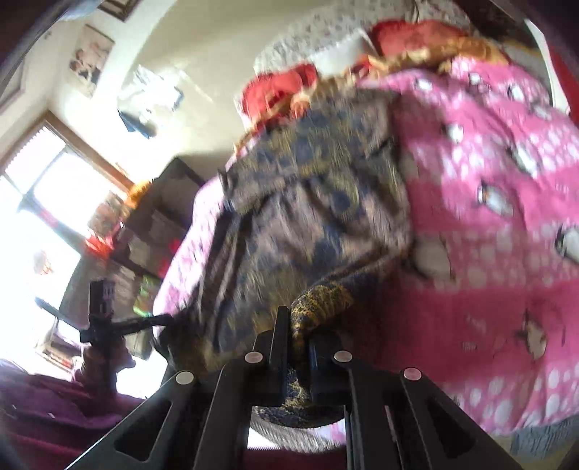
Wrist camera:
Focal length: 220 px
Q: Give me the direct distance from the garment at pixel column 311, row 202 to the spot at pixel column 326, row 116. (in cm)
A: It's about 18.3cm.
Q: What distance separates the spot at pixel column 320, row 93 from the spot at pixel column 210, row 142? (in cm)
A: The distance is about 145.9cm.
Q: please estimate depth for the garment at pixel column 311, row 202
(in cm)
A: Somewhere near 31.8cm.
